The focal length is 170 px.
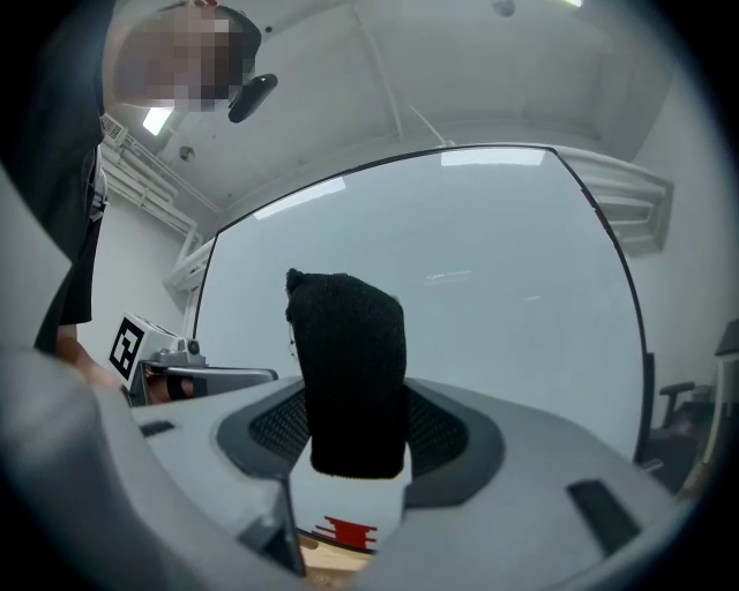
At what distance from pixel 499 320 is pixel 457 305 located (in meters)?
0.075

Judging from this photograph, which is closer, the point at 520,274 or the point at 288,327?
the point at 520,274

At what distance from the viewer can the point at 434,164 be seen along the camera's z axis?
372 mm

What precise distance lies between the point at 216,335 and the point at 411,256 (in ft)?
1.890

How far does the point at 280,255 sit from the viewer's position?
1.373ft

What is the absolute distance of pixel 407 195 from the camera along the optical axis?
1.193 ft

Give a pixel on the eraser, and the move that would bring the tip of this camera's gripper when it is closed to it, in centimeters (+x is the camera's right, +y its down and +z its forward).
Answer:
[346, 381], offset (-0.3, -1.0, -2.6)

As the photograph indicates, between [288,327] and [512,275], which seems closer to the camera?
[512,275]

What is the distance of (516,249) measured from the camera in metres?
0.266

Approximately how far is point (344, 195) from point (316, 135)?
72.56 inches

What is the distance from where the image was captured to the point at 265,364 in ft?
1.113

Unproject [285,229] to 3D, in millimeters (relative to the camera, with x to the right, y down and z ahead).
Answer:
(-228, -180, 443)

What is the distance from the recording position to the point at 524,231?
0.269m

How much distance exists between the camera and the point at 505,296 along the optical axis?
25.3 cm

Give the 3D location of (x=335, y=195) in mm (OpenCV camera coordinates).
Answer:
(-86, -262, 426)

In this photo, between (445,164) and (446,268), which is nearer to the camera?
(446,268)

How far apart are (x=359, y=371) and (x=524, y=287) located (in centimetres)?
32.8

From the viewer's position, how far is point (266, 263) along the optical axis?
1.397 feet

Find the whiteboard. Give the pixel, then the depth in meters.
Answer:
(485, 277), 0.271 meters
